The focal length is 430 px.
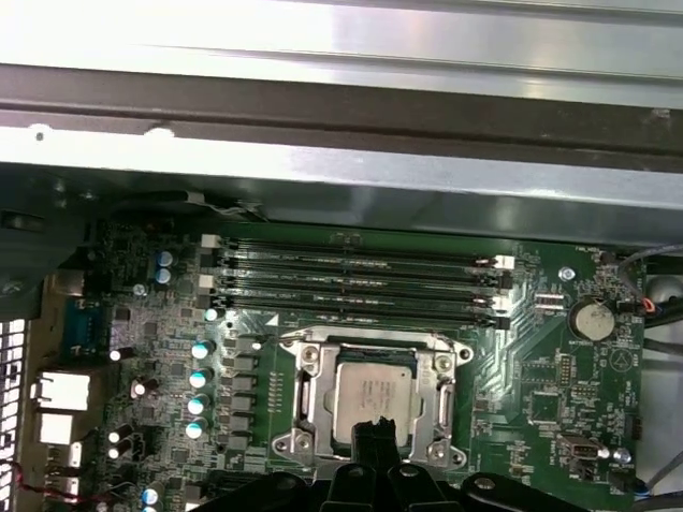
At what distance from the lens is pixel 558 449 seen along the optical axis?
0.224 meters

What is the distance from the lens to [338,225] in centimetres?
22.3

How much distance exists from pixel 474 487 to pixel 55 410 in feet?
0.637

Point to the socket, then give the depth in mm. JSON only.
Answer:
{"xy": [368, 354], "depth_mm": 222}

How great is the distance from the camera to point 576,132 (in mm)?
79

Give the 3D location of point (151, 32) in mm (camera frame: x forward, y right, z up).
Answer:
(263, -118, 139)

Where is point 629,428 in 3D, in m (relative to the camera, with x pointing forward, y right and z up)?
(0.220, 0.151, -0.091)

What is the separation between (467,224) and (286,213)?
86 mm

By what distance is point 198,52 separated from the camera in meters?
0.264

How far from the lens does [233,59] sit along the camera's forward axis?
0.264 m

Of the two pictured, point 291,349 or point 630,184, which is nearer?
point 630,184

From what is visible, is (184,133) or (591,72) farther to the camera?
(591,72)

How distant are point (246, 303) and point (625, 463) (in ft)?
0.714

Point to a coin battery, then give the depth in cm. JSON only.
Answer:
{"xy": [589, 317], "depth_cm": 22.0}

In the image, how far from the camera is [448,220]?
0.186 metres

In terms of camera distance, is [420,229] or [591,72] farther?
[591,72]

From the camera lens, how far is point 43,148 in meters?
0.081

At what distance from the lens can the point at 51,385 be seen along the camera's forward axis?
0.645 ft

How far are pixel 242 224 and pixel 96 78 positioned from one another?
0.147m
